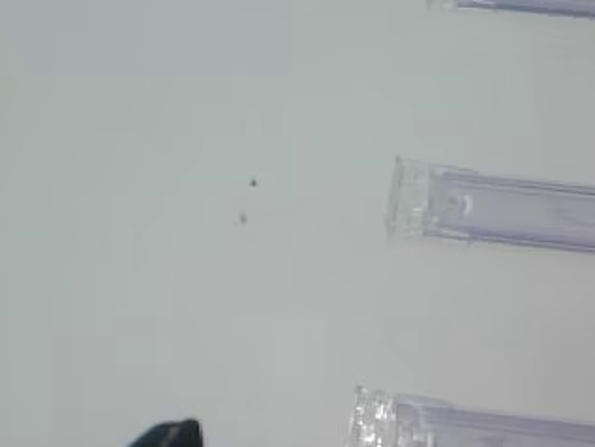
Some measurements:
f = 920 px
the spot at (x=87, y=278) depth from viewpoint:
0.39 meters.
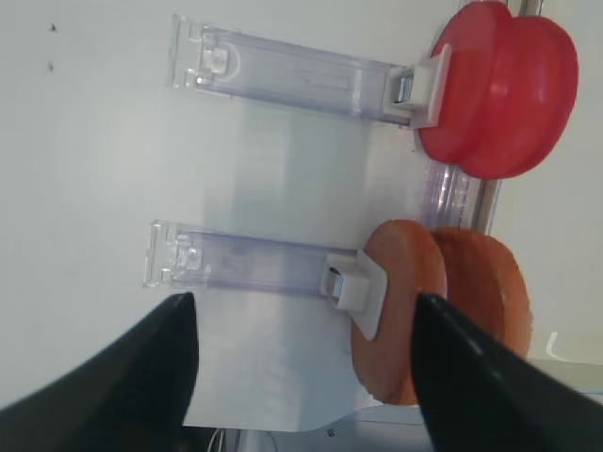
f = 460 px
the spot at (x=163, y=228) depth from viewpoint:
0.27 meters.
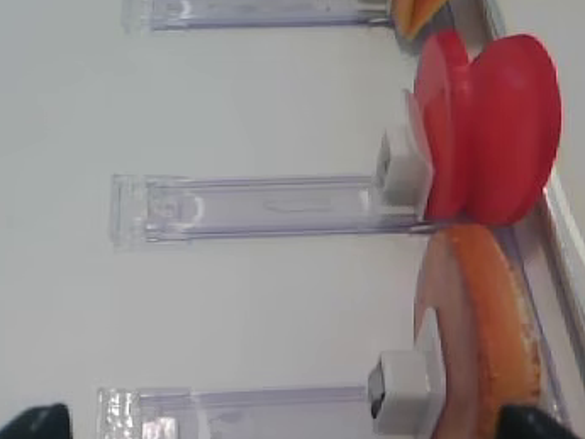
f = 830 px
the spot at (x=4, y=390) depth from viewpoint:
0.34 meters.
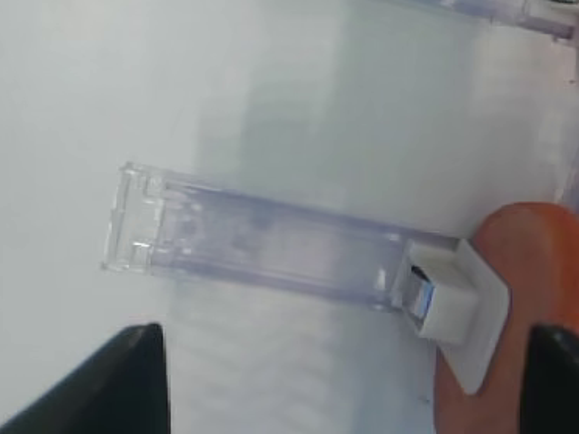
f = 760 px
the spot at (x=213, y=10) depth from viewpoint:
0.26 meters.
